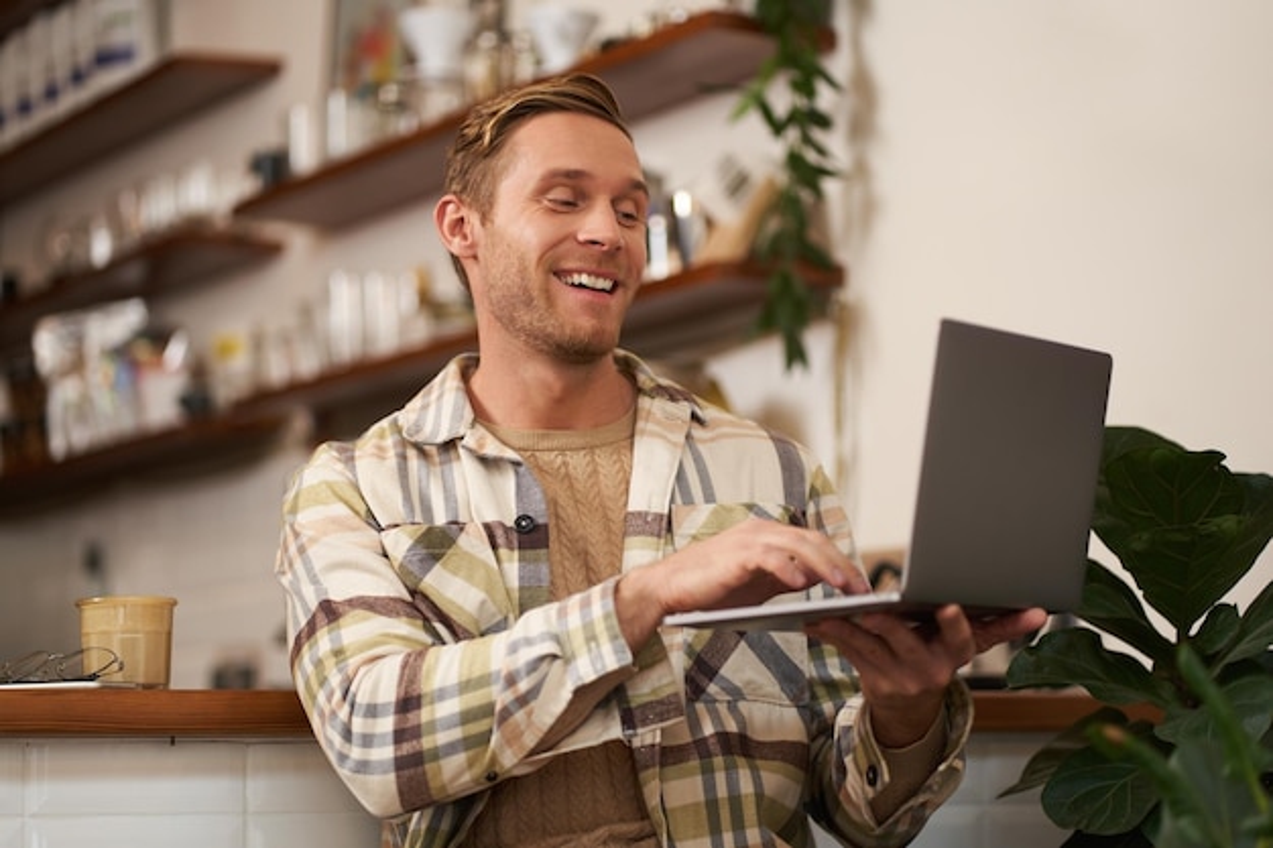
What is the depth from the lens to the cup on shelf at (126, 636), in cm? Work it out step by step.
Opposite edges: (80, 641), (172, 641)
Actual size across the view ~ 9.9 cm
Apparent size = 172 - 80 = 92 px
Focal length ~ 2070 px
Depth = focal length * actual size / apparent size = 2070 * 9.9 / 92 = 222.8 cm
